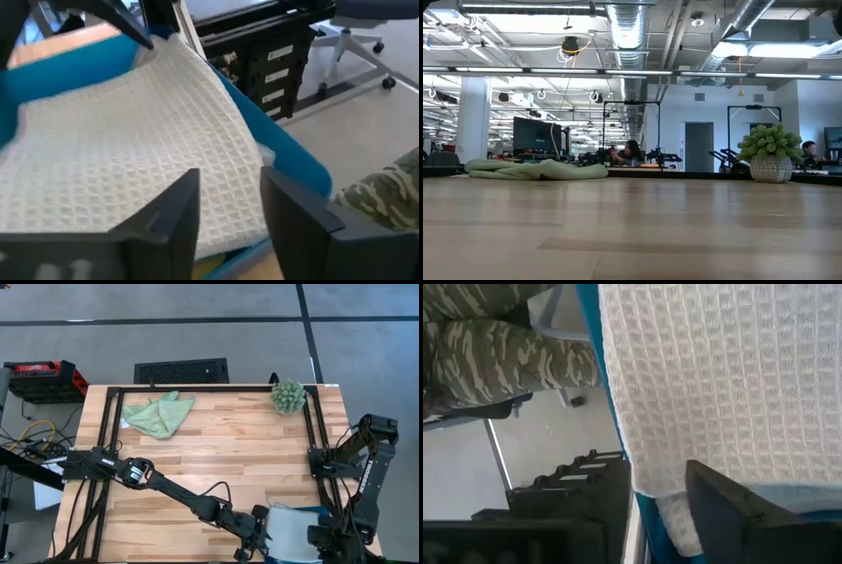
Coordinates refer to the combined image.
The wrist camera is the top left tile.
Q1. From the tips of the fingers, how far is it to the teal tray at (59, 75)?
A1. 0.242 m

